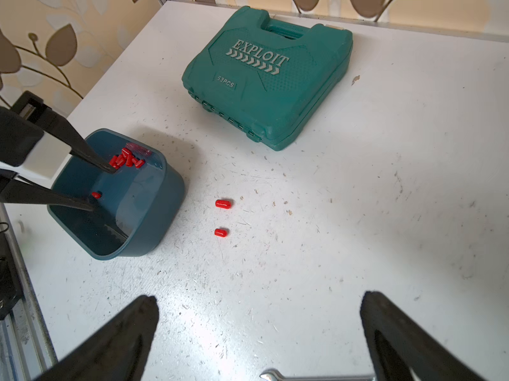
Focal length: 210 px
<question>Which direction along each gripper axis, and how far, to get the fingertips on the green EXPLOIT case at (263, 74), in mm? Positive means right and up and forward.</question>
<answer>(11, 85, 299)</answer>
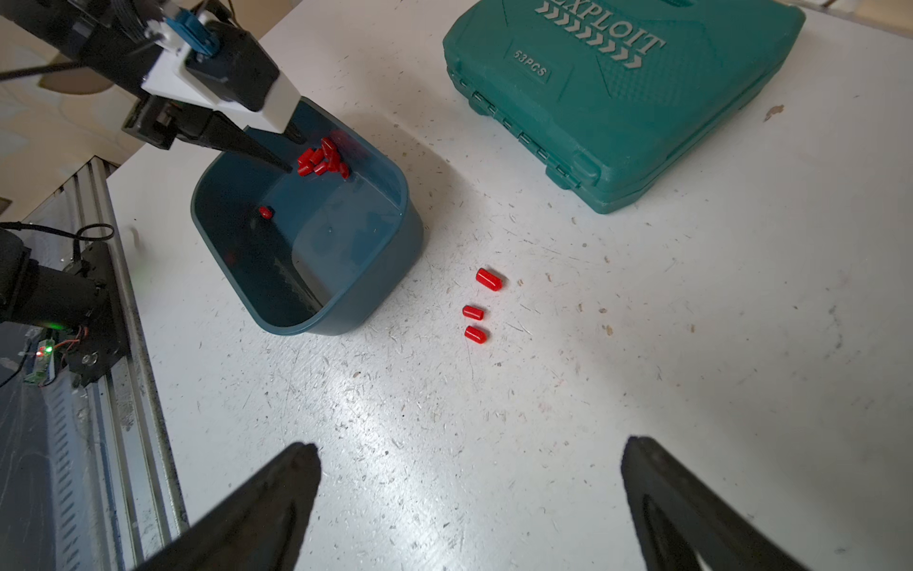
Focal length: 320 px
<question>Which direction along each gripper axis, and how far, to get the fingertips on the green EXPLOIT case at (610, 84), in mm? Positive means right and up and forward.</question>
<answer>(112, 104, 225)</answer>
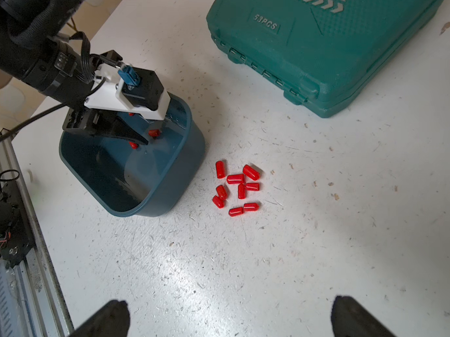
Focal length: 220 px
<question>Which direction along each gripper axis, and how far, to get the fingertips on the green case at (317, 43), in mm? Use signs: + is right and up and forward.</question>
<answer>(99, 114, 222)</answer>
